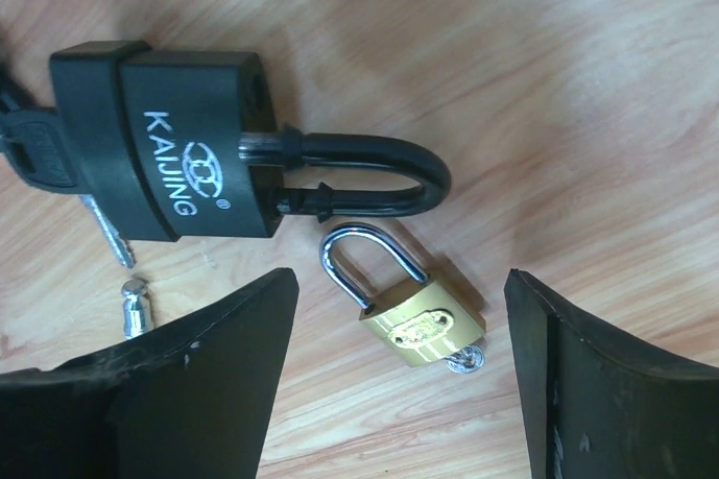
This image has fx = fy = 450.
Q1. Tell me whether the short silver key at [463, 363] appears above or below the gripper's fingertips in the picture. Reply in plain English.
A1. The short silver key at [463, 363] appears below the gripper's fingertips in the picture.

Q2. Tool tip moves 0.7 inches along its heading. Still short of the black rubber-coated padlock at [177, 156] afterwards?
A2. nope

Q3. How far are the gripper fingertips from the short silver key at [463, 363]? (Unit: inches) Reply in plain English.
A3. It's 2.2 inches.

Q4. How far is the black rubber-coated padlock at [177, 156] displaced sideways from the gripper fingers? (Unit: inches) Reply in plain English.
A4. 2.2 inches left or so.

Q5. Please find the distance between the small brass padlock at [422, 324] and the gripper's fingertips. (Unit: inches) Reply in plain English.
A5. My estimate: 0.9 inches.

